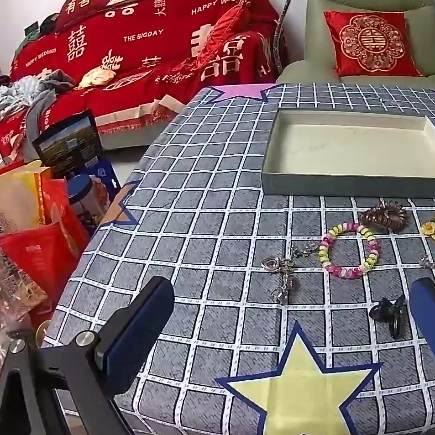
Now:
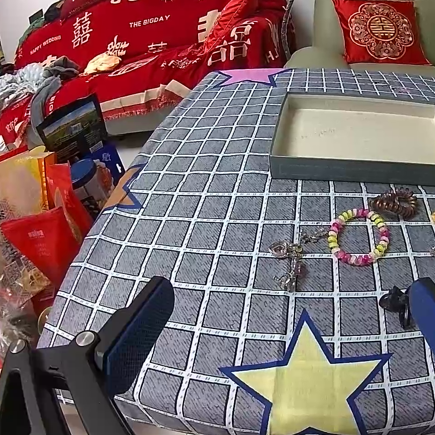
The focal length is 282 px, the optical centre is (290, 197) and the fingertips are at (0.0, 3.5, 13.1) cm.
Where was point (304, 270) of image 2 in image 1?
[295, 284]
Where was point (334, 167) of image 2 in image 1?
[325, 182]
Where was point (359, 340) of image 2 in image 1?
[351, 350]
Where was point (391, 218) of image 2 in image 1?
[380, 232]
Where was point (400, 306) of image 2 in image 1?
[390, 316]
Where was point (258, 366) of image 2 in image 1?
[252, 377]
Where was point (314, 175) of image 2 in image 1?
[305, 191]
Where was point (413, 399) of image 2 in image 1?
[405, 405]
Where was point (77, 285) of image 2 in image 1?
[75, 300]
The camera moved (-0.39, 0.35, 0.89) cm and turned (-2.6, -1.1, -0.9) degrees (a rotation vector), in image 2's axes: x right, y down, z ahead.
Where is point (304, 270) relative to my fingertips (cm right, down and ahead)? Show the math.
Match in image 1: (295, 284)
Lens distortion: small
With the camera's turn undone = (295, 284) rotated by (2.6, 1.1, 0.9) degrees = (299, 270)
Disparity in x = 299 - 304 = -5 px, too small to triangulate
Estimated depth: about 26.0 cm
Right of the camera: about 1.3 cm
Down from the camera: about 6.9 cm
Offset = (right, down, depth) - fingertips = (1.3, 6.9, 26.0) - (0.0, 3.5, 13.1) = (1.3, 3.4, 12.9) cm
If I closed now, would that point be between the fingertips? no
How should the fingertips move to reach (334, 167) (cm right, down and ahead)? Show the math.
Match in image 1: (325, 182)
Lens distortion: small
With the camera's turn undone = (325, 182) rotated by (2.6, 1.1, 0.9) degrees = (331, 170)
Disparity in x = 331 - 334 = -3 px, too small to triangulate
Estimated depth: about 33.5 cm
Right of the camera: about 5.3 cm
Down from the camera: about -3.7 cm
Offset = (right, down, depth) - fingertips = (5.3, -3.7, 33.5) - (0.0, 3.5, 13.1) = (5.3, -7.2, 20.4) cm
If I closed now, would that point be between the fingertips? no
